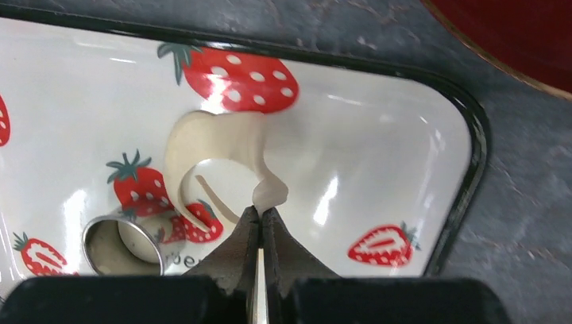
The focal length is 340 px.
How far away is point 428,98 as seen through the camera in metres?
0.18

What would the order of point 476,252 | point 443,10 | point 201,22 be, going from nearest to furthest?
point 443,10 < point 201,22 < point 476,252

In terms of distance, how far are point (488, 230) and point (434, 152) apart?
60 millimetres

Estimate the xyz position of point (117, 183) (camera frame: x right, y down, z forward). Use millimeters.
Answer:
(-120, 15, 237)

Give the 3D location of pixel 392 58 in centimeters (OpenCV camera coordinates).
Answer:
(5.4, -5.2, 17.8)

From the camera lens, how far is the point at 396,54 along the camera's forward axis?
177 millimetres

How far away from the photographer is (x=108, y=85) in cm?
21.0

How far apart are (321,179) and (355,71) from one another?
64mm

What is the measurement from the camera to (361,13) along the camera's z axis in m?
0.17

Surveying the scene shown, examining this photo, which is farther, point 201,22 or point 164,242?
point 164,242

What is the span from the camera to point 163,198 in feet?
0.77

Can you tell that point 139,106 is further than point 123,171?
No

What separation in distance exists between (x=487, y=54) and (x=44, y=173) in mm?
290

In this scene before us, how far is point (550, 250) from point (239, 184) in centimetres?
18.4

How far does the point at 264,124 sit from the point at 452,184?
11.0 cm

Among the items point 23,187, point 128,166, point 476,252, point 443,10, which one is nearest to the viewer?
point 443,10

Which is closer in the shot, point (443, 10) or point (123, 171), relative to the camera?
point (443, 10)

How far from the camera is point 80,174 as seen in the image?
0.787 feet

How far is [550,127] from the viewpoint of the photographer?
0.18 metres

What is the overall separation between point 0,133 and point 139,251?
13.6 centimetres

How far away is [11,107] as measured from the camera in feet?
0.76

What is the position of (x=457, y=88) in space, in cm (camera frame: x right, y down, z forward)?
(8.5, -3.7, 17.7)

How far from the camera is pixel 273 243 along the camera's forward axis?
0.10 m
